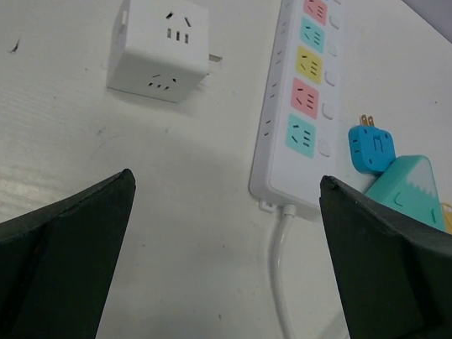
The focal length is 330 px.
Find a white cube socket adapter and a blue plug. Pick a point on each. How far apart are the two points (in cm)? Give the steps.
White cube socket adapter: pixel (159, 54), depth: about 21.6 cm
Blue plug: pixel (370, 142), depth: about 38.3 cm
Gap in the image plane: about 21.4 cm
Depth gap = 38.3 - 21.6 = 16.7 cm
Total distance = sqrt(gap in the image plane^2 + depth gap^2) = sqrt(21.4^2 + 16.7^2) = 27.1 cm
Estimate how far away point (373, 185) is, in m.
0.365
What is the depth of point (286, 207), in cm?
29.4
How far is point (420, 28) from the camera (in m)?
0.589
